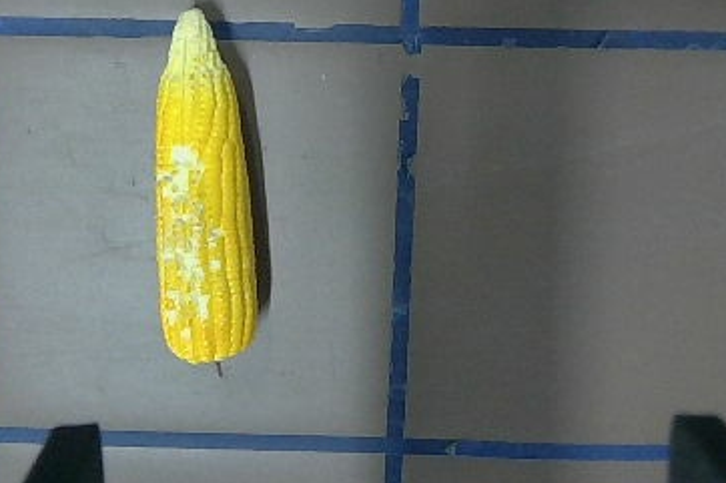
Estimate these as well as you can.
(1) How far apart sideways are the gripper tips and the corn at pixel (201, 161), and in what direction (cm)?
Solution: Just about 7 cm to the left.
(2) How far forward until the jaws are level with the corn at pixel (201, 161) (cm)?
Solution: 31 cm more.
